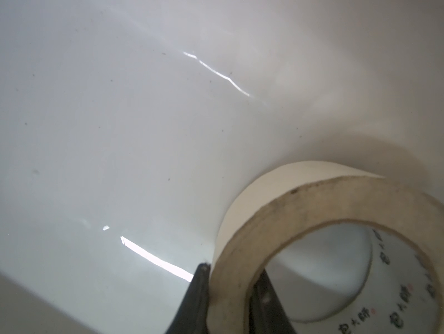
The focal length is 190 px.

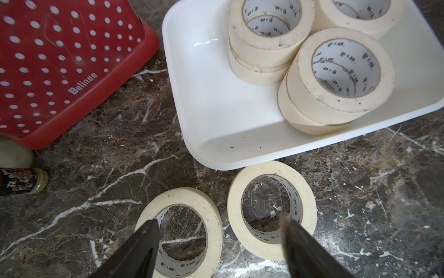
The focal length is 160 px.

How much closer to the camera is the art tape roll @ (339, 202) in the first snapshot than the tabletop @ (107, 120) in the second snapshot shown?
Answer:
213 millimetres
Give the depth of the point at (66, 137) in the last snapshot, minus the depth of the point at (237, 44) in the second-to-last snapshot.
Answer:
177 millimetres
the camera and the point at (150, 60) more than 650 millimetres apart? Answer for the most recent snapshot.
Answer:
no
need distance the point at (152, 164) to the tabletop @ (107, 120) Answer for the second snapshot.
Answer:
116 millimetres
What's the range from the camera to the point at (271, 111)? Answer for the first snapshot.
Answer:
100 millimetres
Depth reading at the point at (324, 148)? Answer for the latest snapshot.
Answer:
252 millimetres
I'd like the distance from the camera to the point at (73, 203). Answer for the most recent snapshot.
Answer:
250 millimetres
